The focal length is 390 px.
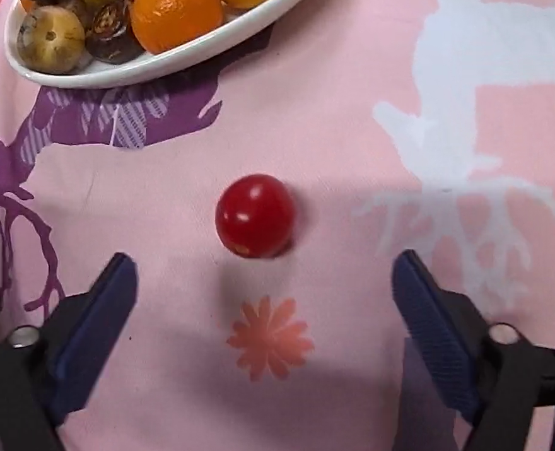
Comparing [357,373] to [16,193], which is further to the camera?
[16,193]

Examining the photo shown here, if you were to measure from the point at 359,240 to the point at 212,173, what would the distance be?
7.0cm

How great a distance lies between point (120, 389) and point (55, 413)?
0.097m

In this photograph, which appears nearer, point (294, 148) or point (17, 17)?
point (294, 148)

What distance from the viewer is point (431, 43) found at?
0.164 metres

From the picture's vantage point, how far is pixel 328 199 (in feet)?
0.514

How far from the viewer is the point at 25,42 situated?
0.534 feet

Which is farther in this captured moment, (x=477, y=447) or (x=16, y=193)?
(x=16, y=193)

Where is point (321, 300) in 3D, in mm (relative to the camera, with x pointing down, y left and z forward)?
(29, -17, 146)

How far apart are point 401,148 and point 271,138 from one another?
5.7 cm

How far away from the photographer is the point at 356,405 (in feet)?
0.433

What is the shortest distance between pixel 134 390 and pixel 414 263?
0.124m

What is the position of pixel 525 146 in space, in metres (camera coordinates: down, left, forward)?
(-0.029, -0.107, 0.140)

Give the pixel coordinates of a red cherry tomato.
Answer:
(255, 216)

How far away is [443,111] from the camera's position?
0.508 ft

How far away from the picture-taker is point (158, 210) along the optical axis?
0.558 ft

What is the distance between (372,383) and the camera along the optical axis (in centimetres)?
13.3

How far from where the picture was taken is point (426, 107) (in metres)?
0.157
